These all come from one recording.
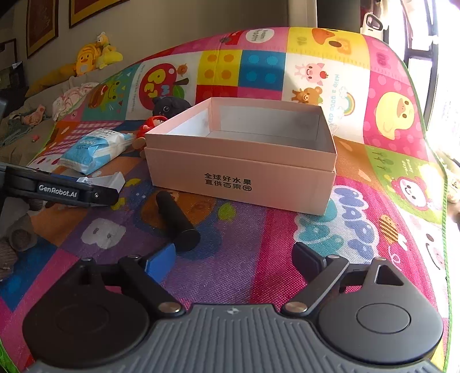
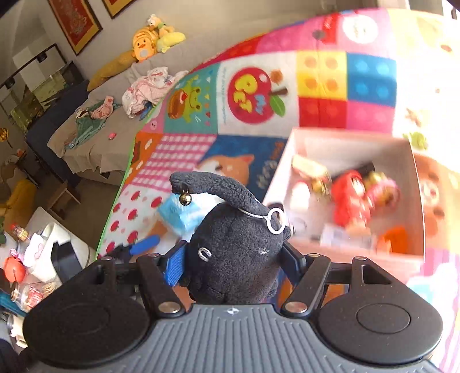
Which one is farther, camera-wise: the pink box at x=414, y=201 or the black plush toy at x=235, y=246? pink box
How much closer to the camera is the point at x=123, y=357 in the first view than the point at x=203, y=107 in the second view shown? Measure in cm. 48.4
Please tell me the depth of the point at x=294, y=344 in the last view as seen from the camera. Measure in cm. 4.2
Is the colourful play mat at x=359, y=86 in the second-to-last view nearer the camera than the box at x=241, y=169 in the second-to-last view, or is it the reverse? box
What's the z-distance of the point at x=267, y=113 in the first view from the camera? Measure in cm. 34.9
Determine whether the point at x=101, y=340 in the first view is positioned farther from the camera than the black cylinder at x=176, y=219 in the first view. nope
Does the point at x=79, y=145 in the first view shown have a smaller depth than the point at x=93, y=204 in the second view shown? yep
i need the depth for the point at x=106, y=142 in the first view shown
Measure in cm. 29.4
